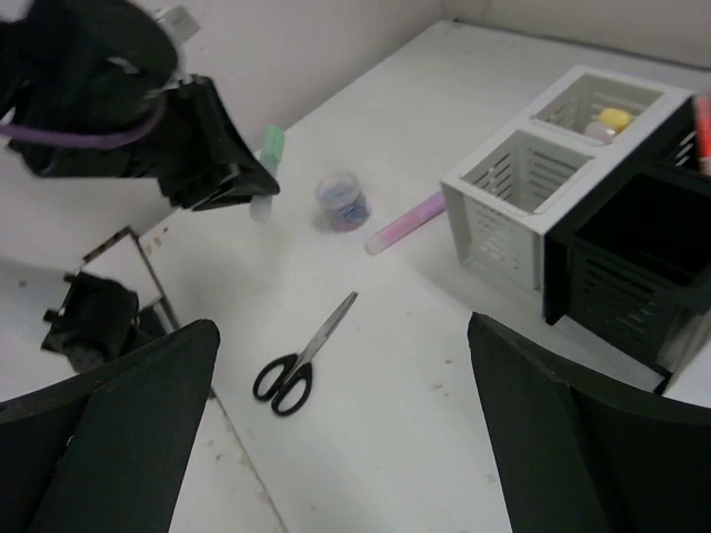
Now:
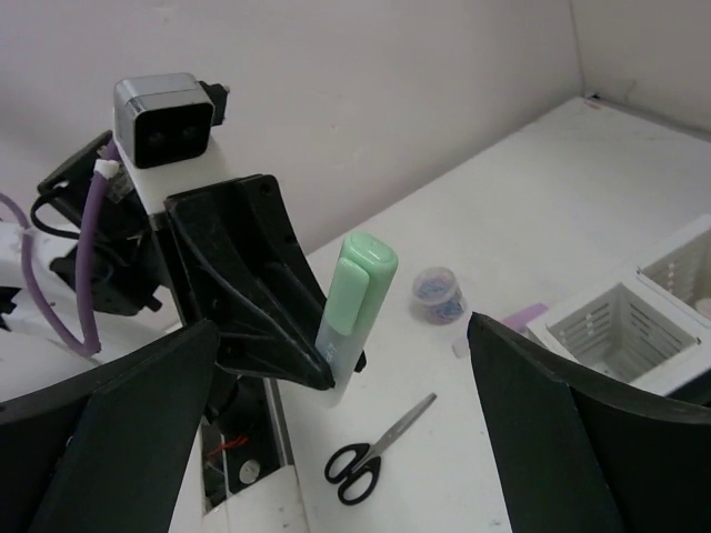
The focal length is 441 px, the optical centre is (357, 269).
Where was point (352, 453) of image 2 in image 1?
[280, 367]
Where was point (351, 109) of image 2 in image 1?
[220, 29]
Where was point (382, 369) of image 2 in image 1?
[296, 284]
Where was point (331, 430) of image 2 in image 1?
[252, 353]
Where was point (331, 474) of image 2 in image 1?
[261, 392]
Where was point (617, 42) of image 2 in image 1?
out of view
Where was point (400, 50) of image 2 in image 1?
out of view
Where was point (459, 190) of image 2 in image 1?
[344, 112]
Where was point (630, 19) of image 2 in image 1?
out of view
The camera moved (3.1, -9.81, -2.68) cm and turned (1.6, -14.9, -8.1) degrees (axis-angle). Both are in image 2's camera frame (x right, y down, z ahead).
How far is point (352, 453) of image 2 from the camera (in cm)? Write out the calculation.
In image 1: (280, 367)
Lens distortion: small
With the camera's turn undone = (280, 367) rotated by (-1.6, 14.9, 8.1) degrees = (381, 375)
Disparity in y = 375 - 453 = -78 px
Pixels from centre = 375 - 269 = 106 px
Depth = (focal length · move down - pixels from centre · move ahead) / disparity = (441 · (-9.81) - 106 · (-2.68)) / (-78) = (-4326.21 - (-284.08)) / (-78) = -4042.13 / (-78) = 51.8 cm
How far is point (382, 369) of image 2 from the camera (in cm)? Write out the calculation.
In image 1: (296, 284)
Lens distortion: small
With the camera's turn undone = (296, 284) rotated by (-1.6, 14.9, 8.1) degrees = (409, 296)
Disparity in y = 296 - 369 = -73 px
Pixels from centre = 296 - 269 = 27 px
Depth = (focal length · move down - pixels from centre · move ahead) / disparity = (441 · (-9.81) - 27 · (-2.68)) / (-73) = (-4326.21 - (-72.36)) / (-73) = -4253.85 / (-73) = 58.3 cm
